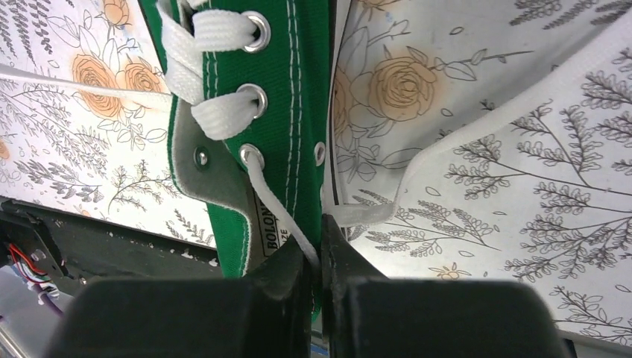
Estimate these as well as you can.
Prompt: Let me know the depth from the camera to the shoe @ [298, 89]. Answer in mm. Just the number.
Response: 96

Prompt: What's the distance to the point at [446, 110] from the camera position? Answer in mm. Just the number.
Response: 129

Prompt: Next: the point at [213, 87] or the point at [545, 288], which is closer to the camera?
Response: point at [213, 87]

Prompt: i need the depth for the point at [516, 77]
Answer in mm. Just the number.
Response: 114

